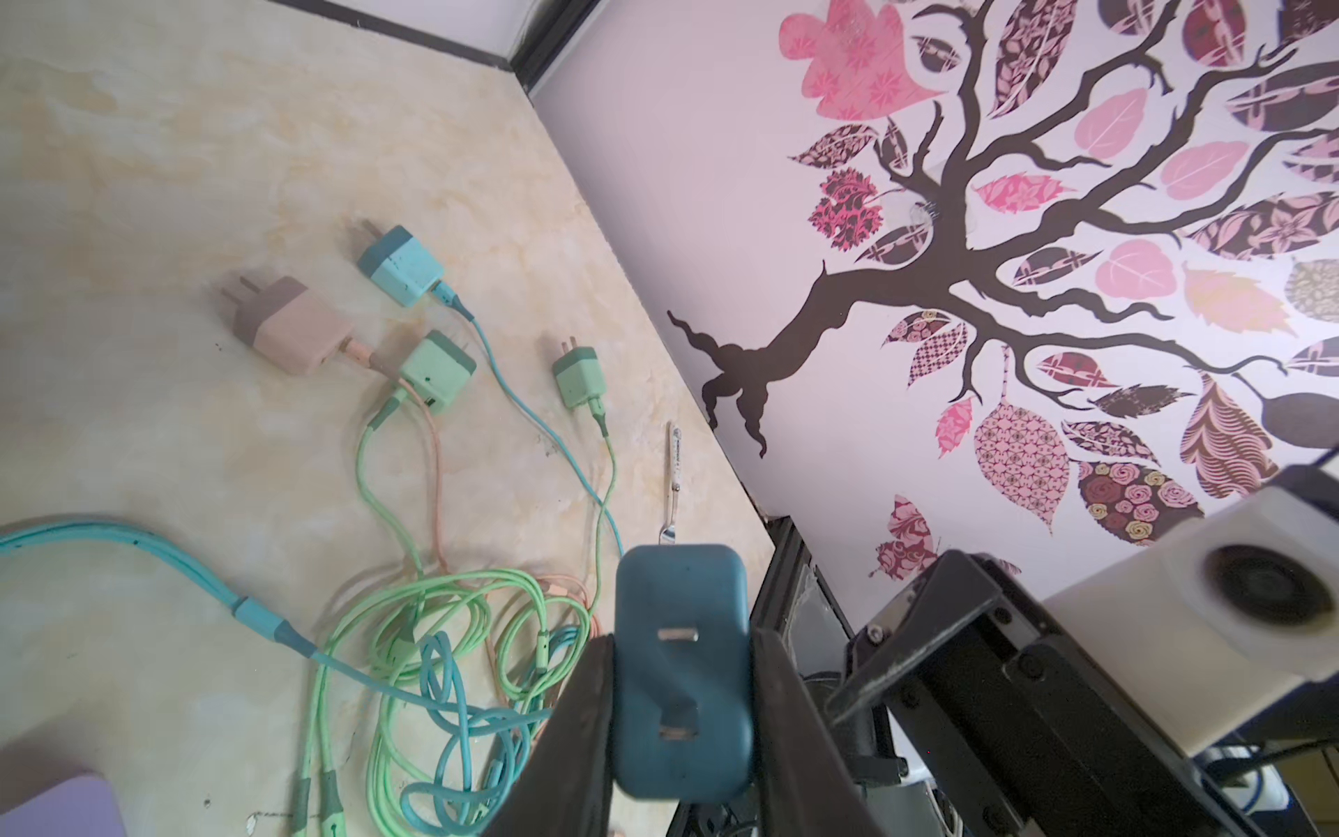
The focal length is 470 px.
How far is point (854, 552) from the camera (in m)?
0.715
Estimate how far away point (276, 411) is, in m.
0.281
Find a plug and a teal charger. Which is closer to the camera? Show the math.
Plug: pixel (286, 323), depth ≈ 27.6 cm
Teal charger: pixel (681, 612), depth ≈ 8.9 cm
Comparison: 8.9 < 27.6
Closer to the camera: teal charger
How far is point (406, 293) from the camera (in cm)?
35.7
